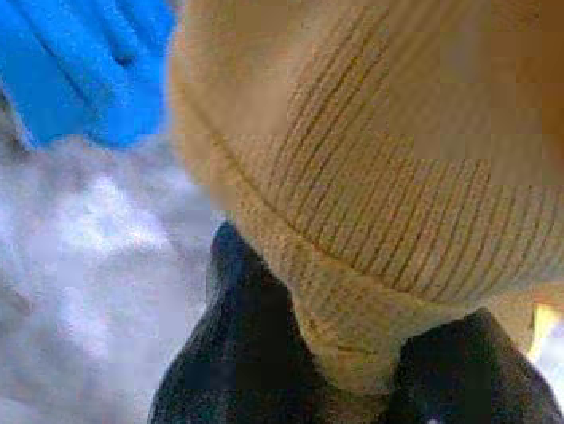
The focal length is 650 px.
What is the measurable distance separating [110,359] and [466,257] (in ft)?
2.78

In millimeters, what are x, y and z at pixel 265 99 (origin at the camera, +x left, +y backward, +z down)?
(2, -59, -10)

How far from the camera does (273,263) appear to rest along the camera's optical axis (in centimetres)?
6.0

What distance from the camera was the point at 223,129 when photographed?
0.198ft

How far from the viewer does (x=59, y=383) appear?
849 millimetres

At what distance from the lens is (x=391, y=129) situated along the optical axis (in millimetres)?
56

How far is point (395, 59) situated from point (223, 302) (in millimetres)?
29

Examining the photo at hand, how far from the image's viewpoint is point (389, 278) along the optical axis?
58 millimetres

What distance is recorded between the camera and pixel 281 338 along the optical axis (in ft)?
0.20

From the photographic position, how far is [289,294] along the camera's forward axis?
6.5 cm

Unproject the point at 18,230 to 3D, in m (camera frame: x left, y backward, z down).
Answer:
(0.390, -0.963, 0.027)

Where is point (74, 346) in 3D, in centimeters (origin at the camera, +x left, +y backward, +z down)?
(27.6, -86.3, 17.8)

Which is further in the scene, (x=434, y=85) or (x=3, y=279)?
(x=3, y=279)

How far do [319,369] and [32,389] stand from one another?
88.3 centimetres

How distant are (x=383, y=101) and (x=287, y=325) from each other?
0.076 ft

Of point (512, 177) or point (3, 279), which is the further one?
point (3, 279)

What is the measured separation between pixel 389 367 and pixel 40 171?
1.02 metres

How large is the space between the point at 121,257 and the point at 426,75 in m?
0.89

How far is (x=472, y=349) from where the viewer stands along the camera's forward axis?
2.39 inches

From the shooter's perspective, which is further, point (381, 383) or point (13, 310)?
point (13, 310)

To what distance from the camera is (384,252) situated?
0.189ft
